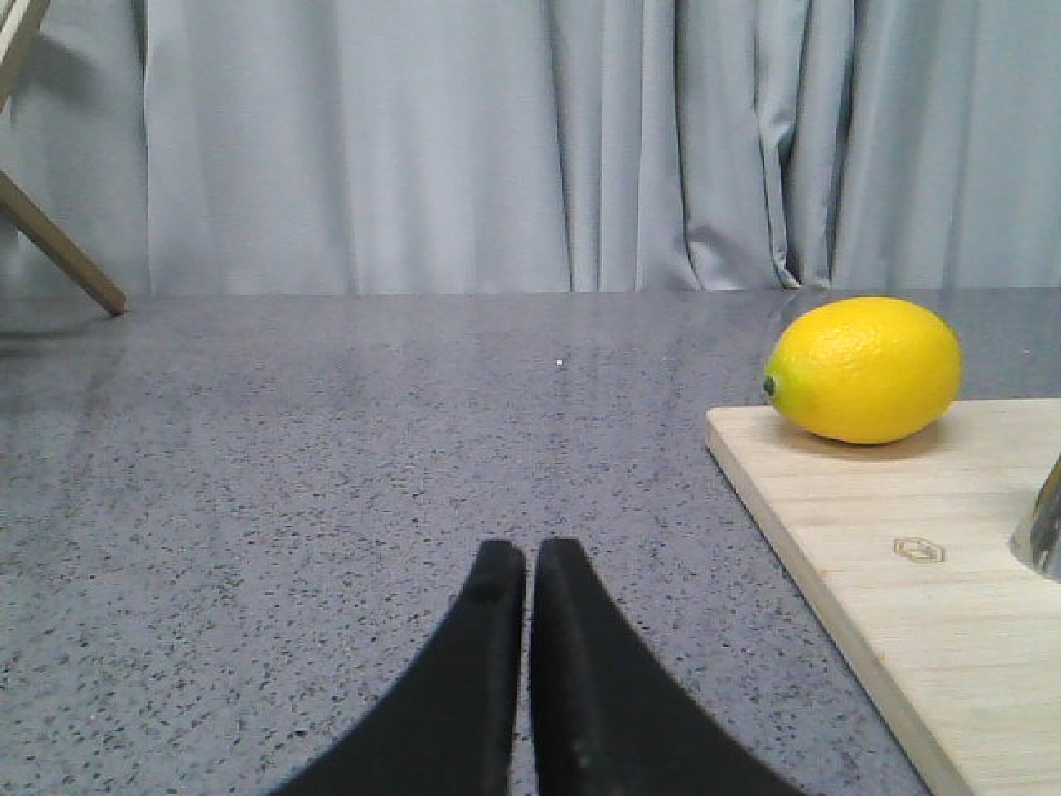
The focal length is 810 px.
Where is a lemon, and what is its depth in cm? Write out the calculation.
Pixel: (864, 368)
Edge pixels: (855, 441), (871, 298)
Apparent size = sqrt((871 - 855)^2 + (441 - 298)^2) = 144 px
Physical size: about 6.4 cm
Distance from the camera = focal length * physical size / apparent size = 810 * 6.4 / 144 = 36.0 cm
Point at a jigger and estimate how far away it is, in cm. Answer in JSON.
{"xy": [1033, 543], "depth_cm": 28.1}
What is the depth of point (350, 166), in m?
0.733
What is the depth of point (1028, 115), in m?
0.730
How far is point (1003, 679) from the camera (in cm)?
22.9
